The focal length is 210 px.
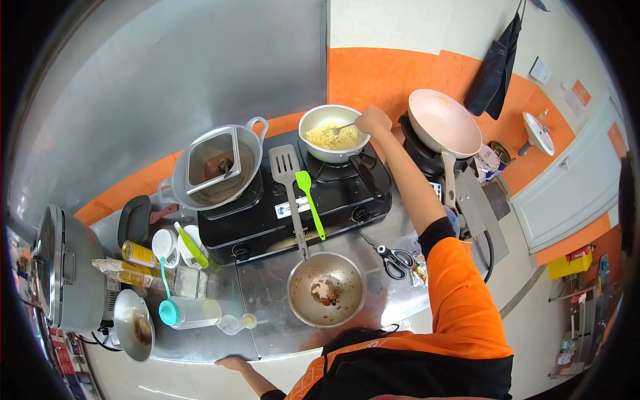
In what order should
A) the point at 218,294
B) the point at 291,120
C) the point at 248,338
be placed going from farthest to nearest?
the point at 291,120 > the point at 218,294 > the point at 248,338

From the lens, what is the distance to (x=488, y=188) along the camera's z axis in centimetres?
164.8

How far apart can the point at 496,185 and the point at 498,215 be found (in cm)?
37.8

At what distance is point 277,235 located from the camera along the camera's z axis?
1.798 feet

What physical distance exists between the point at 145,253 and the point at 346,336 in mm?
711

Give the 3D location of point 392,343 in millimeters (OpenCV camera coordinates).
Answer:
(108, 210, 242)

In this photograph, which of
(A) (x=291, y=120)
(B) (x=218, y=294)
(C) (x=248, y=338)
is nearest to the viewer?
(C) (x=248, y=338)

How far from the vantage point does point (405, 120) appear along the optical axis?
0.609 metres

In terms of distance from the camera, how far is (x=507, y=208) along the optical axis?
4.939 ft

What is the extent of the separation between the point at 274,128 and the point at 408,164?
0.655 m

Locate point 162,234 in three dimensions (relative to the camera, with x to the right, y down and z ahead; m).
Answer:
(-0.561, 0.112, 0.567)

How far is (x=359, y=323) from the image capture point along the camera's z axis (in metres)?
0.510

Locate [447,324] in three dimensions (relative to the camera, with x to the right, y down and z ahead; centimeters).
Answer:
(16.0, 15.3, 18.8)

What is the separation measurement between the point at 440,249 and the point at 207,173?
600 millimetres

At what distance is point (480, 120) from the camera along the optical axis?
3.835 ft

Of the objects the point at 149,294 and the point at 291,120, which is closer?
the point at 149,294

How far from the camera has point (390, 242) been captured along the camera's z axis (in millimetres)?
613

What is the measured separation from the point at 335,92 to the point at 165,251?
32.45 inches

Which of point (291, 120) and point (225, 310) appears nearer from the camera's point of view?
point (225, 310)

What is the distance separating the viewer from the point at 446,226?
30.8 cm

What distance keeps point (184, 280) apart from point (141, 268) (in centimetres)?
22.9

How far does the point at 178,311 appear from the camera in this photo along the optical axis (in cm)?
31.9
